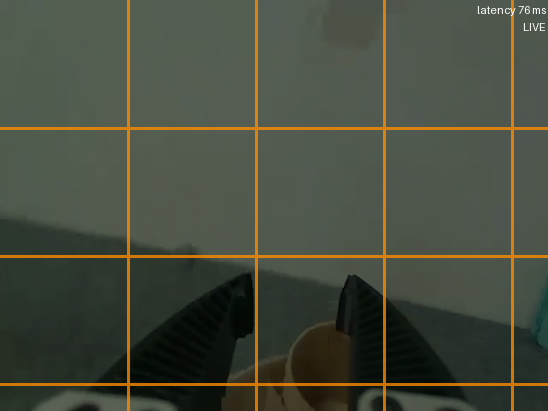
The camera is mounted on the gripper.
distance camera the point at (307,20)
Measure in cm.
~41.3 cm.
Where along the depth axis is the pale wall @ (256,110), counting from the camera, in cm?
~47.2 cm.
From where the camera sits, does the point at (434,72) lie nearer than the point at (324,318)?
Yep.
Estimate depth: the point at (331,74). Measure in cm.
~43.3 cm.
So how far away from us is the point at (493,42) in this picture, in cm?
~38.0 cm.
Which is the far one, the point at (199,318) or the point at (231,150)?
The point at (231,150).
